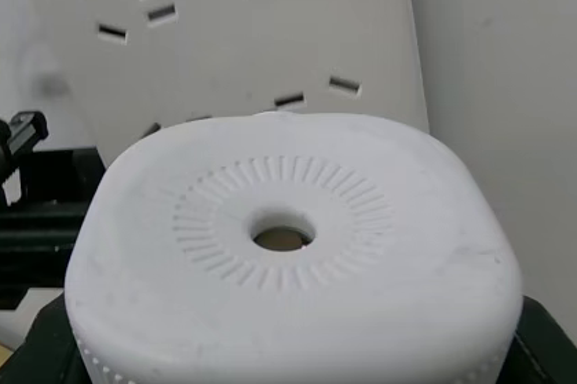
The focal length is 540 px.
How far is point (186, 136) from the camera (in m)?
0.089
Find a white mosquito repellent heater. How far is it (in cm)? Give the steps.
Position in the image: (292, 286)
Edges: (73, 329), (512, 329)
Size in the image = 512 - 73 = 439 px
Real size ~ 5.1 cm
Depth = focal length * real size / size in the image = 540 * 5.1 / 439 = 6.3 cm
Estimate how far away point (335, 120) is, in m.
0.091
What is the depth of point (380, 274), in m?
0.064
